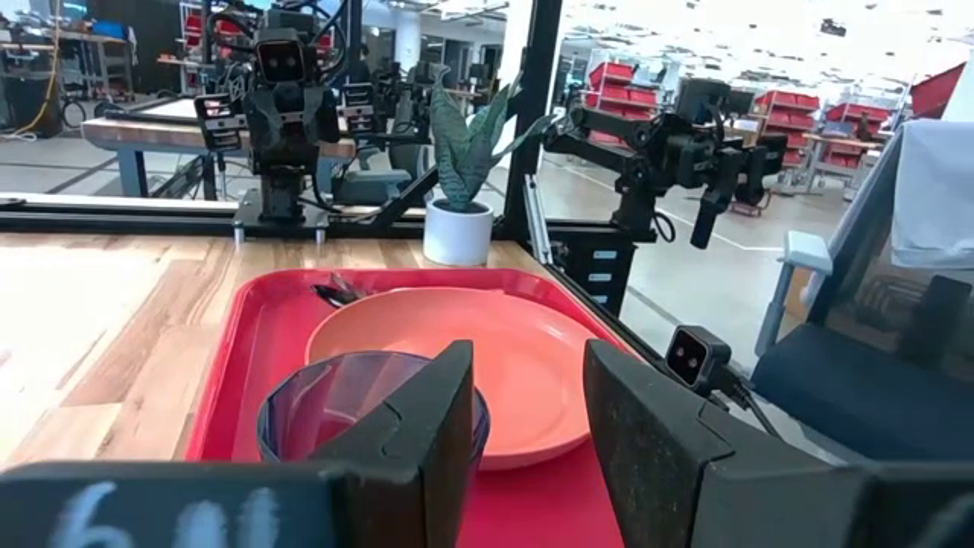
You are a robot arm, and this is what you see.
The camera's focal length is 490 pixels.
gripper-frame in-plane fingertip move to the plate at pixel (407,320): left by 9.4 cm / down by 15.0 cm
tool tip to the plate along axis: 34.7 cm
